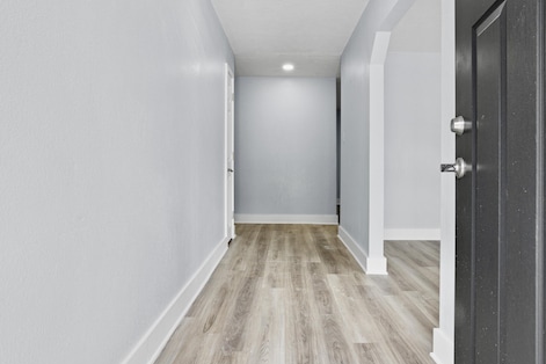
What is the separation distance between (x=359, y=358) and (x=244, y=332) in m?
0.61

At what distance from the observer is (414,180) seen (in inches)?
187

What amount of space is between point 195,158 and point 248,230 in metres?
2.98

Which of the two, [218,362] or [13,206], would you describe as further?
[218,362]

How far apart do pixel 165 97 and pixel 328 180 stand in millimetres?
4440

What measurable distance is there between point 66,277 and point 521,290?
107 cm

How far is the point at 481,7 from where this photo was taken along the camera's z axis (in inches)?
32.5

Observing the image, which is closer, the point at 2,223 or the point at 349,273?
the point at 2,223

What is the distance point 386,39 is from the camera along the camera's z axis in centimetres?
298

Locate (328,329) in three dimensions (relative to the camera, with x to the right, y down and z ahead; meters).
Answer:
(0.29, 0.77, 2.03)

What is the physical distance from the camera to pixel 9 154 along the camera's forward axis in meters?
0.86

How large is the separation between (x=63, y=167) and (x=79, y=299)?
39cm

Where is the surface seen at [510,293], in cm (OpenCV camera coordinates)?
(43, 20, 70)

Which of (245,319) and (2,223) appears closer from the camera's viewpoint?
(2,223)

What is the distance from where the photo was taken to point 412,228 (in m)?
4.73

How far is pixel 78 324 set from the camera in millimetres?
1138

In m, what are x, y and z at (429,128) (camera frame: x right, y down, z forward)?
(1.93, -0.67, 4.72)

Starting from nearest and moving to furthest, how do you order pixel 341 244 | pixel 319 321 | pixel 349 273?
1. pixel 319 321
2. pixel 349 273
3. pixel 341 244

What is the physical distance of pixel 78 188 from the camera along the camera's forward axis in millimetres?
1132

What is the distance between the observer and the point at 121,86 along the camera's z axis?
1.41 meters

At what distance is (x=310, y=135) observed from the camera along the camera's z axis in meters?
6.07

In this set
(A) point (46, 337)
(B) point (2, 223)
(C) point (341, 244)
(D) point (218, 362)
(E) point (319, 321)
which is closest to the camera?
(B) point (2, 223)

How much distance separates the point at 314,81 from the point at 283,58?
1.22 meters
